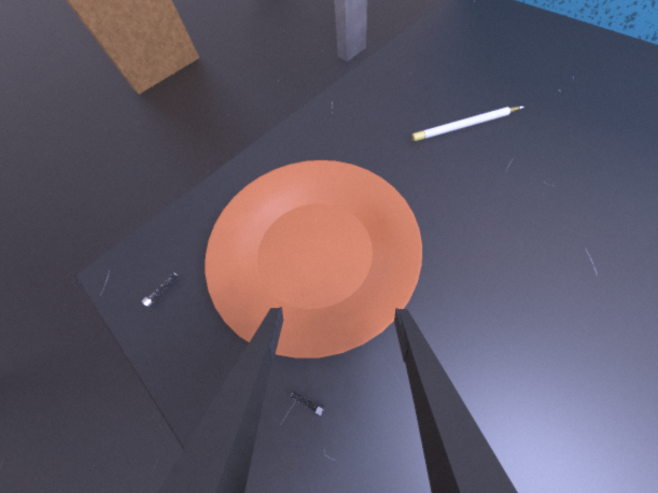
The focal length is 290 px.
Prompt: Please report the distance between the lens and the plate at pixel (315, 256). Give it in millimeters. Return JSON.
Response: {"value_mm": 275}

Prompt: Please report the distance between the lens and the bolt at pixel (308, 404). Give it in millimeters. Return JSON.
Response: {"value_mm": 219}

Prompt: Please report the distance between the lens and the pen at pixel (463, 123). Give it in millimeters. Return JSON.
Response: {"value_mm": 328}

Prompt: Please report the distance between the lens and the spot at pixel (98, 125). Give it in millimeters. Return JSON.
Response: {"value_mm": 1518}

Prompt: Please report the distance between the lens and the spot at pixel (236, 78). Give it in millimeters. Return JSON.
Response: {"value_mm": 1592}

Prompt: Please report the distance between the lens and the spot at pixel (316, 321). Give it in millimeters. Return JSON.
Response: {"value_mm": 243}

